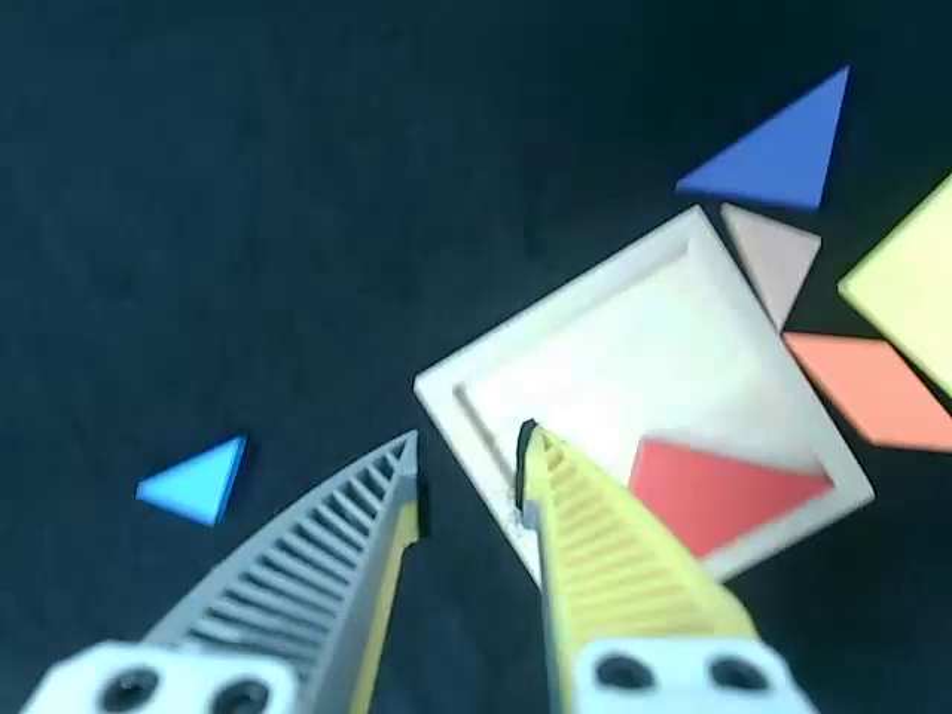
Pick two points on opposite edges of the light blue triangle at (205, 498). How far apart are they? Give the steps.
Actual size: about 2.7 cm
Opposite edges: (186, 459), (216, 522)
Size in pixels = sqrt((216 - 186)^2 + (522 - 459)^2) = 70 px
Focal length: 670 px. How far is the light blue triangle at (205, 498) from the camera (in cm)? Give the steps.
Depth = focal length * actual size / size in pixels = 670 * 2.7 / 70 = 25.8 cm
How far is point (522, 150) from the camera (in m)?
0.245
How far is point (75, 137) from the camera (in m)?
0.260
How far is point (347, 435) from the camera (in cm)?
26.2
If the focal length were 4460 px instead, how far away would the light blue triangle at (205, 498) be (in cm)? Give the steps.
Depth = focal length * actual size / size in pixels = 4460 * 2.7 / 70 = 172.0 cm
